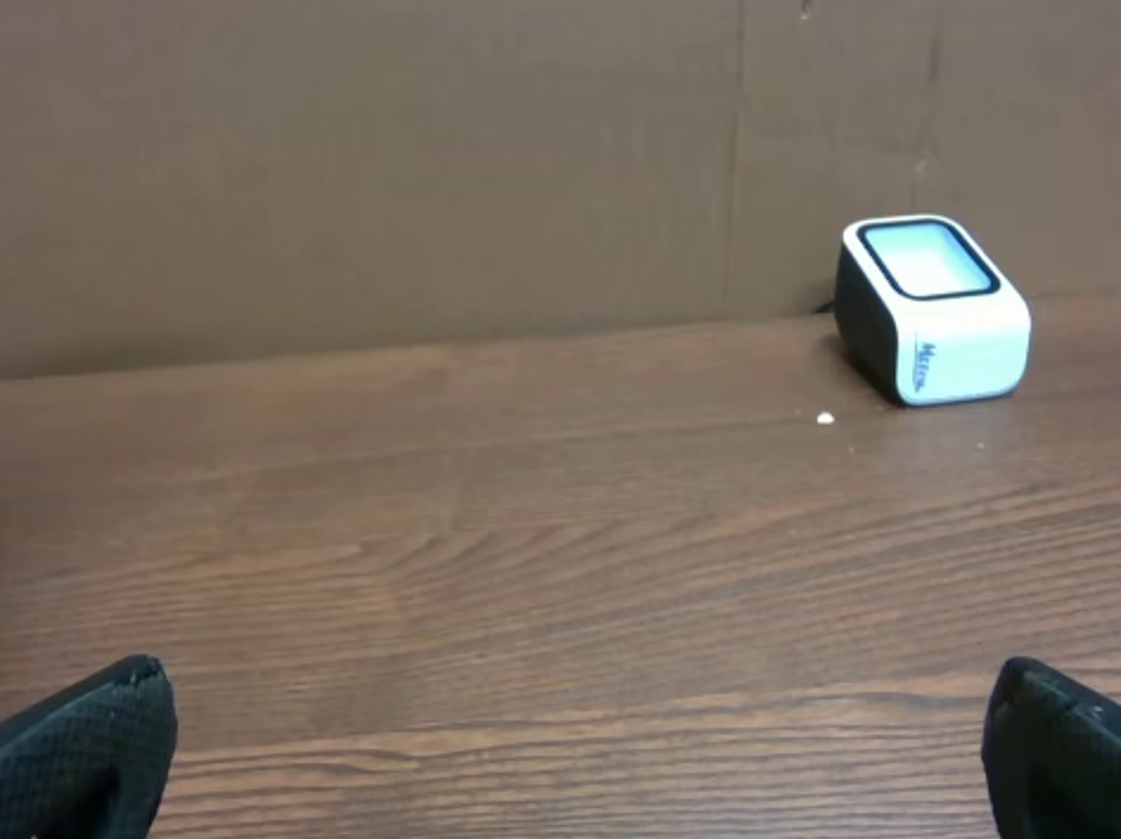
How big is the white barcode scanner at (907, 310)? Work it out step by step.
True size ≈ 12.0 cm
Endpoints: (835, 310), (1027, 310)
Apparent size = 1027 - 835 = 192 px
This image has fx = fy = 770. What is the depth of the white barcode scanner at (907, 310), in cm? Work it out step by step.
Distance = focal length * true size / apparent size = 770 * 12.0 / 192 = 48.1 cm
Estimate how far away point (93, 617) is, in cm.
36.2
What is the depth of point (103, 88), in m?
0.531
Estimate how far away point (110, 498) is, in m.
0.451
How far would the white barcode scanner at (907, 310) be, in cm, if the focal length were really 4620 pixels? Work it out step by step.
Distance = focal length * true size / apparent size = 4620 * 12.0 / 192 = 288.8 cm
